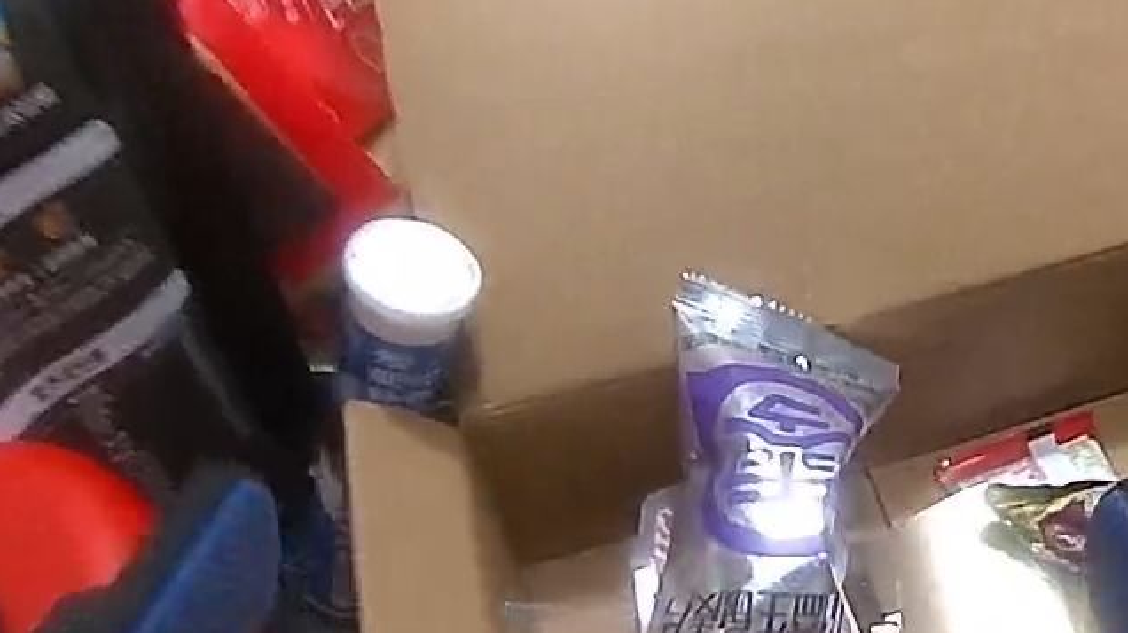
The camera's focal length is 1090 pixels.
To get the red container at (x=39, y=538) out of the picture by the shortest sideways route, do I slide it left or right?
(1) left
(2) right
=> 1
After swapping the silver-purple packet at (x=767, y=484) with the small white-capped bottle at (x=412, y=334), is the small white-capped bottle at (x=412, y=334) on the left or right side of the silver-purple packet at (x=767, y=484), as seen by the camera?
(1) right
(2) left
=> 1
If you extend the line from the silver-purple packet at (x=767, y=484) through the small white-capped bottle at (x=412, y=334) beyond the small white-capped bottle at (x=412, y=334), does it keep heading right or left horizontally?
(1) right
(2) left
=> 2
